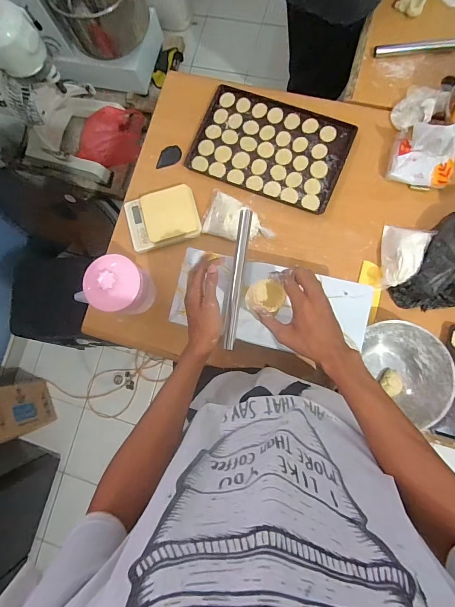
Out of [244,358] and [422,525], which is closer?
[422,525]

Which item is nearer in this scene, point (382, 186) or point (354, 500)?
point (354, 500)

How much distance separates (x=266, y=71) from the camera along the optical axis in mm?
1725

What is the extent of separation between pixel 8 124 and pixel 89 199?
545 mm

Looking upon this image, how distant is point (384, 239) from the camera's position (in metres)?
0.775

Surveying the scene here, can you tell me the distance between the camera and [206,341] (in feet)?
1.679

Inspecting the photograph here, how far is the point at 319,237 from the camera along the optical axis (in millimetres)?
810

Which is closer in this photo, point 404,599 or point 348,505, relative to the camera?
point 404,599

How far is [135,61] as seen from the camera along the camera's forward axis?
1.549 meters

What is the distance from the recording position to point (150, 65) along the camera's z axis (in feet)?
5.378

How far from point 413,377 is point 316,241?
1.236ft

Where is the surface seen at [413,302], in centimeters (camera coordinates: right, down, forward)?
(41.5, -0.2, 74.6)

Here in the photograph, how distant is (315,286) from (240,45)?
1824 mm

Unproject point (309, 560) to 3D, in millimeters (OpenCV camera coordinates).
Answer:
(58, 182, 237)

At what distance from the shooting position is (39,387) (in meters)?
1.515

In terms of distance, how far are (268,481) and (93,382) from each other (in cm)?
143.0

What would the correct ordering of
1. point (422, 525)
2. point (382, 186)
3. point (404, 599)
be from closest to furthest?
point (404, 599), point (422, 525), point (382, 186)

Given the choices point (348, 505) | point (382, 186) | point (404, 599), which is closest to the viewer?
point (404, 599)

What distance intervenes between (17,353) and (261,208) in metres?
1.386

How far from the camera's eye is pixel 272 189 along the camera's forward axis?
0.823 meters

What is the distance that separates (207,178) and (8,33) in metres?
0.846

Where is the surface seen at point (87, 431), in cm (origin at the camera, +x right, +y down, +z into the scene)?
(-63.3, 58.1, 151.4)

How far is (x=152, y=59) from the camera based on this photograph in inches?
63.16
